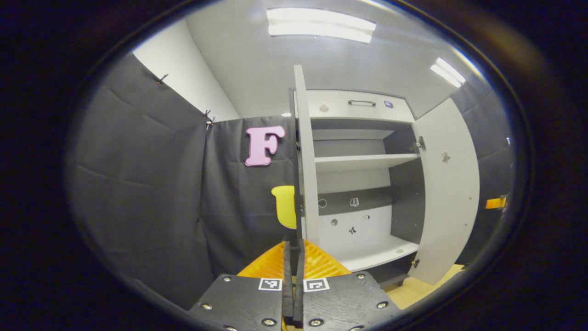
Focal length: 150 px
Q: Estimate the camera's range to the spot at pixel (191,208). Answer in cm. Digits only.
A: 20.7
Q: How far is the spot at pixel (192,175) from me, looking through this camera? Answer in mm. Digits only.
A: 229
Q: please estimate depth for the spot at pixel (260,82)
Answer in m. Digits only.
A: 0.659
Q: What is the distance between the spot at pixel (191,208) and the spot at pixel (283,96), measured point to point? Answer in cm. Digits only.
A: 83.7
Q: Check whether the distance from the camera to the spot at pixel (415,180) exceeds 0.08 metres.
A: Yes
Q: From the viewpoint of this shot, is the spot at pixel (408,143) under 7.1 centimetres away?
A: No
